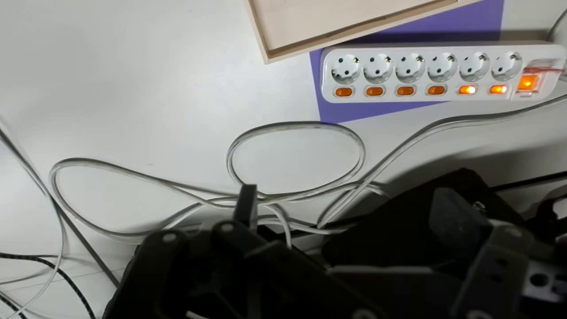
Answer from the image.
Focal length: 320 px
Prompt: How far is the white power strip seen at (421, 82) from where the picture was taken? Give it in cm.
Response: about 43 cm

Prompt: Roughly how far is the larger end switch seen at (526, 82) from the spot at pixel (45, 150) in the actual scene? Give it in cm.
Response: about 71 cm

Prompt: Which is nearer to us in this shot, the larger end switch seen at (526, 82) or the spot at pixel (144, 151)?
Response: the larger end switch seen at (526, 82)

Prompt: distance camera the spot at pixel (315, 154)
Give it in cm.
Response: about 53 cm

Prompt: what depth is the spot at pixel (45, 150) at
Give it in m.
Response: about 0.51 m

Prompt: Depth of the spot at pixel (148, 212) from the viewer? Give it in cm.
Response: about 58 cm

